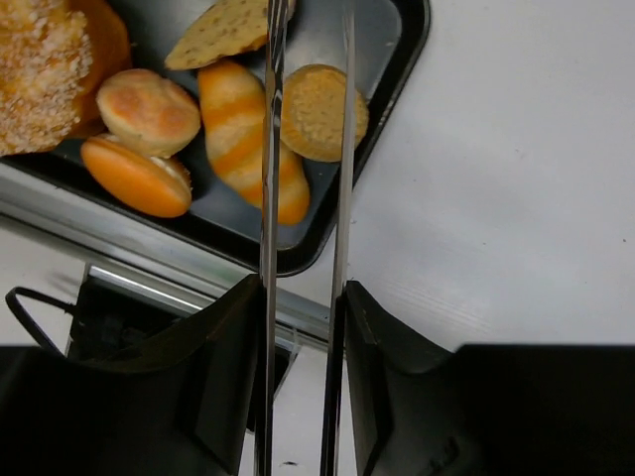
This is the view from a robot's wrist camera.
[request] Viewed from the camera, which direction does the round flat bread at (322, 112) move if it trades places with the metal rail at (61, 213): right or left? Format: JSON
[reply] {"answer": "left"}
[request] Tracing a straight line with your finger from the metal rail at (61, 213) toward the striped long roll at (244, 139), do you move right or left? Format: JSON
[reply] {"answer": "right"}
